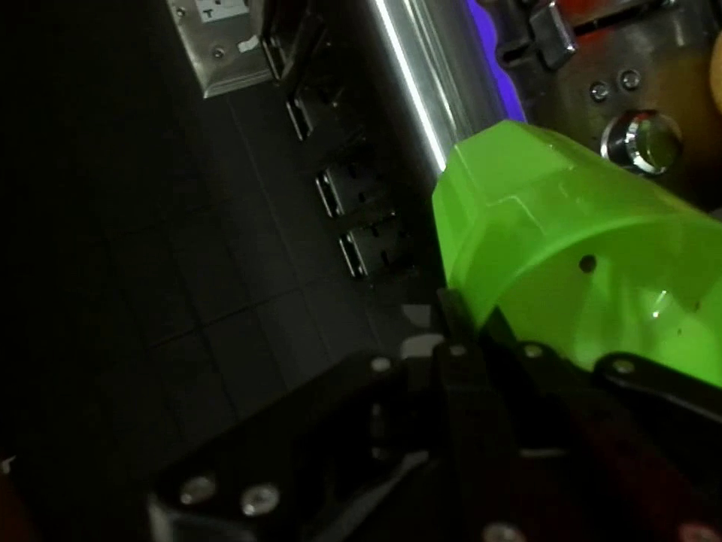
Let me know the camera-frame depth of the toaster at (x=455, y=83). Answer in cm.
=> 29.5 cm.
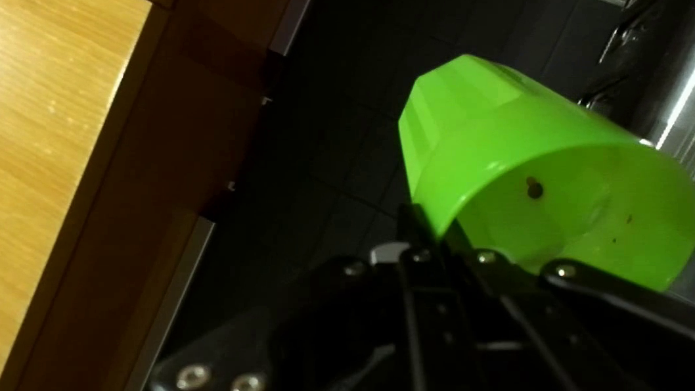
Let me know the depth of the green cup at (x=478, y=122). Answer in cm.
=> 15.3 cm.
